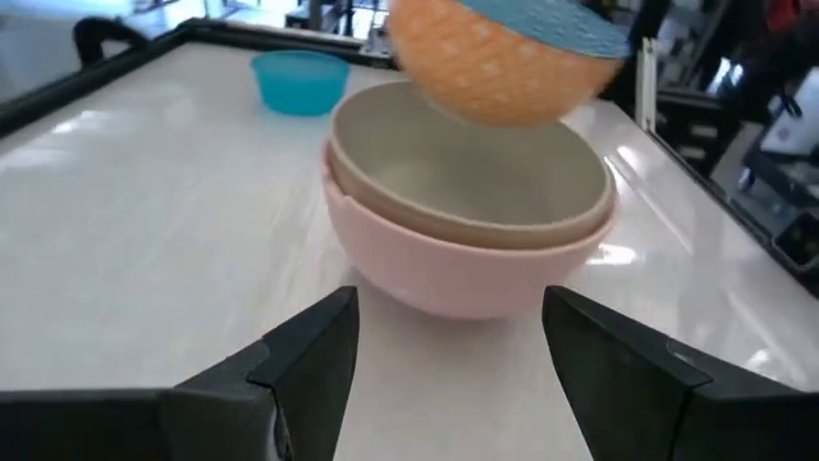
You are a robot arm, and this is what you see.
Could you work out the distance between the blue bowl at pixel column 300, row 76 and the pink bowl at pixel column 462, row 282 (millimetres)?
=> About 386 mm, straight-line.
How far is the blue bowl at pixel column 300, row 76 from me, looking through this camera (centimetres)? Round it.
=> About 49 cm.
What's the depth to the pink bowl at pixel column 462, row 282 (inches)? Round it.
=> 8 in or so.
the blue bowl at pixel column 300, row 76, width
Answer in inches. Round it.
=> It's about 4 in across.
